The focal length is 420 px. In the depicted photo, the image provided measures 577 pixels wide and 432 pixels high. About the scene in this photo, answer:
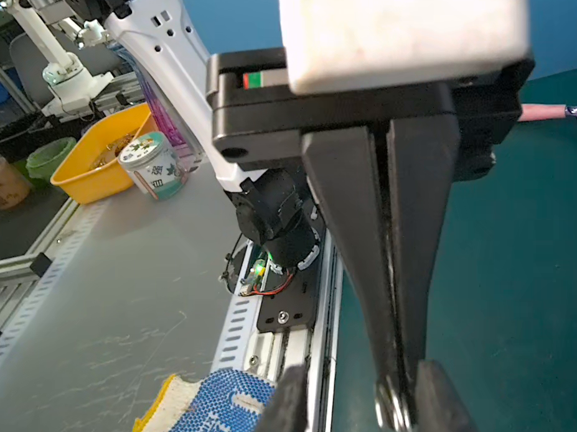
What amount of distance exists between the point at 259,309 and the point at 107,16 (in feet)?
1.12

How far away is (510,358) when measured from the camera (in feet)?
1.24

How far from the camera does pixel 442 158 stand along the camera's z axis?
106 millimetres

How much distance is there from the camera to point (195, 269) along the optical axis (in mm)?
645

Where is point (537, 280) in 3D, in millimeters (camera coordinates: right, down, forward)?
(255, 62, 408)

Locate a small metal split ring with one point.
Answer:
(393,406)

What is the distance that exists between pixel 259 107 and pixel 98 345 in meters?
0.59

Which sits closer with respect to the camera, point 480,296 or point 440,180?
point 440,180

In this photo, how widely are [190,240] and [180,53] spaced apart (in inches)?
13.95

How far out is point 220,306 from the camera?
0.57 meters

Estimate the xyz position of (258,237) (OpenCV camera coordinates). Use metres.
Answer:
(-0.029, 0.018, 0.493)

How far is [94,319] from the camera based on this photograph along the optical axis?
66.0 cm

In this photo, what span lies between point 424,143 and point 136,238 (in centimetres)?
70.8

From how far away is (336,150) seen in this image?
0.357ft

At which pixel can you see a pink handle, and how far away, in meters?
(543, 112), 0.526 meters

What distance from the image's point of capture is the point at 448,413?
7.6 centimetres

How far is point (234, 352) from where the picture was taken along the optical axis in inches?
20.41

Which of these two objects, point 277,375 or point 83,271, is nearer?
point 277,375
